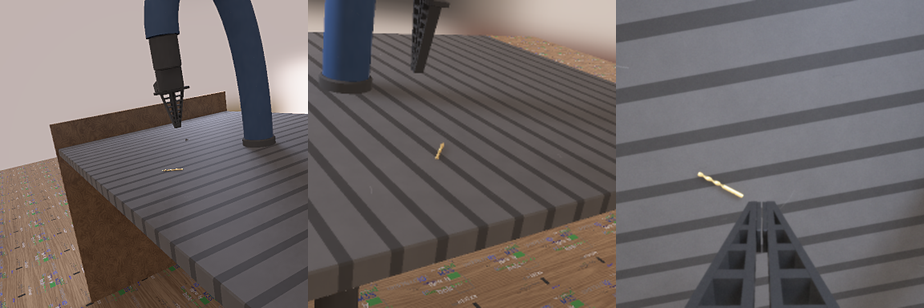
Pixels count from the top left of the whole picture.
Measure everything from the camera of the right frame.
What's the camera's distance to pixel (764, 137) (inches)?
7.5 in
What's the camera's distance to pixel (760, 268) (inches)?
9.3 in
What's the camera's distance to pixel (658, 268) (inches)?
8.8 in
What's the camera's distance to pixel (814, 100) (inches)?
7.3 in
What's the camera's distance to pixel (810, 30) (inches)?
6.7 in
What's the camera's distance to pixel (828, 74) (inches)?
7.1 in
